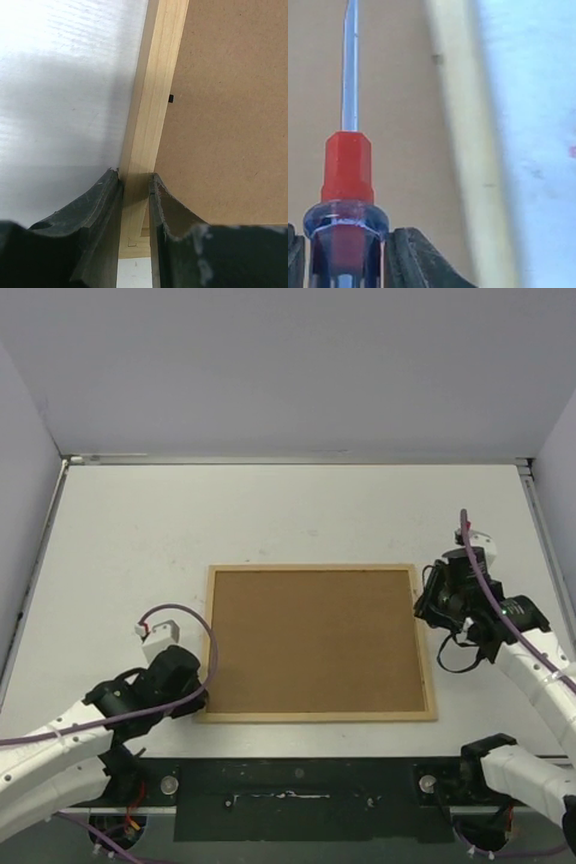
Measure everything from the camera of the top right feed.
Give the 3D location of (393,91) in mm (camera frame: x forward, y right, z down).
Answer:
(279, -18, -24)

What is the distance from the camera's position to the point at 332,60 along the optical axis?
0.280 meters

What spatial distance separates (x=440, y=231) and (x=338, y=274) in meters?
0.159

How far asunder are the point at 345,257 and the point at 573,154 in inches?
6.48

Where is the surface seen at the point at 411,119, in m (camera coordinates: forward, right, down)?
(0.279, -0.010, -0.011)

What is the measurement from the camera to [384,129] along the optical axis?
11.07 inches

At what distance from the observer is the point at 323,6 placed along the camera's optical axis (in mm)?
278

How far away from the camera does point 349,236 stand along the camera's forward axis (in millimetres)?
133

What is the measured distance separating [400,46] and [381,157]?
52mm

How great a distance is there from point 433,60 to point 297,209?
9.8 centimetres

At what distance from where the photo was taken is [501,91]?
0.895 ft

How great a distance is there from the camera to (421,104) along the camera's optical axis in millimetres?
278

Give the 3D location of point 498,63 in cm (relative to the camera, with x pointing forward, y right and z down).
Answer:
(27.2, 2.9, -3.5)

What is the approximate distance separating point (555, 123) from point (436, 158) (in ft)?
0.179

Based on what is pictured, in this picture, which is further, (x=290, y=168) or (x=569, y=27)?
(x=290, y=168)

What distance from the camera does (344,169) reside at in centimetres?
14.4

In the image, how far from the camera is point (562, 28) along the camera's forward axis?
0.875ft

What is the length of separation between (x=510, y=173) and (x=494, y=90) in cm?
3.8

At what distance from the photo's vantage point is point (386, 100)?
0.917 ft
